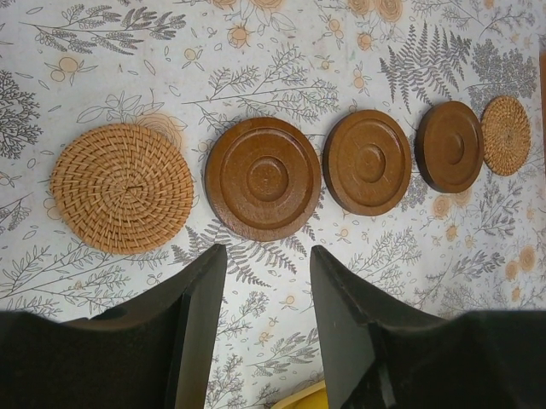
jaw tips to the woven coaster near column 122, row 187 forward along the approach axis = 4 inches.
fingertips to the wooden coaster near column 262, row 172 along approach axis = 5 inches.
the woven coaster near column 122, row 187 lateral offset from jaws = Left by 4 inches.
